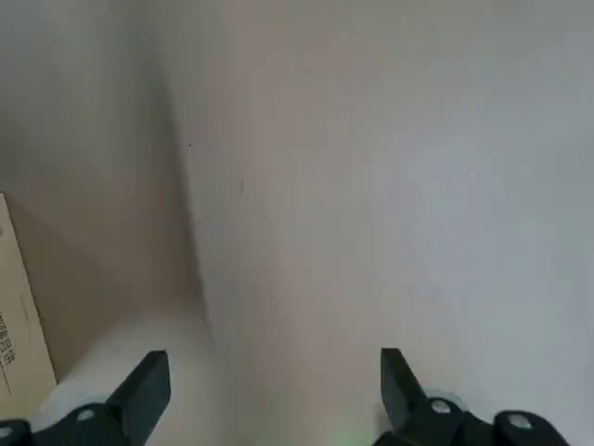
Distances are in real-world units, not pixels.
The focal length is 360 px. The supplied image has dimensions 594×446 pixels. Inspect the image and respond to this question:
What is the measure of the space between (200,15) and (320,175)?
282 millimetres

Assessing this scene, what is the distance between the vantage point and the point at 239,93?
52.5cm

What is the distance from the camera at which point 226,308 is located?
60.4 cm

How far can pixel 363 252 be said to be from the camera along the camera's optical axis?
593mm

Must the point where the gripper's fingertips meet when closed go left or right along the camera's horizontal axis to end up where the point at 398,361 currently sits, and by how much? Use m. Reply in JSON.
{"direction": "right", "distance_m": 0.043}

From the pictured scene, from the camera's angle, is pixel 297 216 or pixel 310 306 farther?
pixel 310 306

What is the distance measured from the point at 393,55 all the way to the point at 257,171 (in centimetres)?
26.3

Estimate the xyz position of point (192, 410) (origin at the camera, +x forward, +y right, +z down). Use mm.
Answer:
(646, -191, 336)

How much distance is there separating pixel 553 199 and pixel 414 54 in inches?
13.05

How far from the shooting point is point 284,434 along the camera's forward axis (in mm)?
671

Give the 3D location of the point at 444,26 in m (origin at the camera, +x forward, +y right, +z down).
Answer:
(0.517, 0.212, -0.288)

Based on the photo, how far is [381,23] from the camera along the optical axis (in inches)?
20.19

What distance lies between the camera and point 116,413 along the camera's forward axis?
0.106 metres

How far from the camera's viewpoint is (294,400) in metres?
0.655

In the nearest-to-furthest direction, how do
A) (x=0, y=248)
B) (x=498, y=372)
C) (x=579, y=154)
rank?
(x=0, y=248)
(x=579, y=154)
(x=498, y=372)

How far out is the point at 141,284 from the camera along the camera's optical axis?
586 millimetres

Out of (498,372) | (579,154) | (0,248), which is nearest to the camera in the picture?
(0,248)

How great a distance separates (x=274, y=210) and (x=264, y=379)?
1.013ft

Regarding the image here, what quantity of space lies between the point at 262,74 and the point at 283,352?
45.6 cm

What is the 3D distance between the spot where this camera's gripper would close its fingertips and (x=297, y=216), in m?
0.424

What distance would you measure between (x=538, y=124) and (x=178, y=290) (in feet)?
2.074

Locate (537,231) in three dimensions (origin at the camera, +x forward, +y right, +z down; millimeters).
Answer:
(599, 403, 12)

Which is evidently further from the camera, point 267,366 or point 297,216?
point 267,366

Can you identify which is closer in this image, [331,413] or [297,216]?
[297,216]

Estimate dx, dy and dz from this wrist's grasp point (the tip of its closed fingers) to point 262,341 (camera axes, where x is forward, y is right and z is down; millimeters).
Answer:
(467, -54, 148)

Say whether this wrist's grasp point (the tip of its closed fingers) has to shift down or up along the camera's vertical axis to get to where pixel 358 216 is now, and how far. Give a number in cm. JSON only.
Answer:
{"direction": "up", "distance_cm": 6.8}

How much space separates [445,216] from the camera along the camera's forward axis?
585 millimetres
